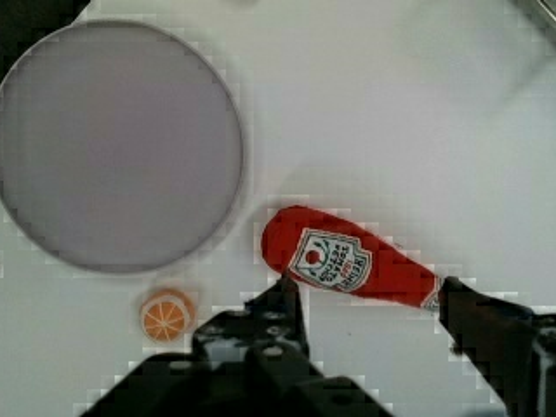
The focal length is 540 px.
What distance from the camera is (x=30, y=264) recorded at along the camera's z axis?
530mm

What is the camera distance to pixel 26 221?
488 mm

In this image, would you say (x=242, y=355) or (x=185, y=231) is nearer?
(x=242, y=355)

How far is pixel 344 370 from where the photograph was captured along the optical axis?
538 mm

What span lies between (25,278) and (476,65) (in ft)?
1.65

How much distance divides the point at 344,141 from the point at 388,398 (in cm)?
26.1

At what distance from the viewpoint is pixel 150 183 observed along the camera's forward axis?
508mm

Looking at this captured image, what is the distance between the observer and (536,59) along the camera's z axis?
555 mm

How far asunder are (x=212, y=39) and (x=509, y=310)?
0.45m

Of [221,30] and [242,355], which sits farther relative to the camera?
[221,30]

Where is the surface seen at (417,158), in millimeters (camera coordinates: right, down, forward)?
(142, -51, 549)

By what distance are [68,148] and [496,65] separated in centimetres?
43.0

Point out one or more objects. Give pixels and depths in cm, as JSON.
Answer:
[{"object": "ketchup", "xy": [353, 261], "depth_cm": 50.5}, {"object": "table", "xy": [430, 131], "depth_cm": 55.0}]

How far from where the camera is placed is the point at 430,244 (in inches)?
21.50

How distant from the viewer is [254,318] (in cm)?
13.1

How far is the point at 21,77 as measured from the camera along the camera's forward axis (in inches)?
18.29

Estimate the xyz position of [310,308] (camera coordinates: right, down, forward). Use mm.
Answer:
(32, 100, 539)
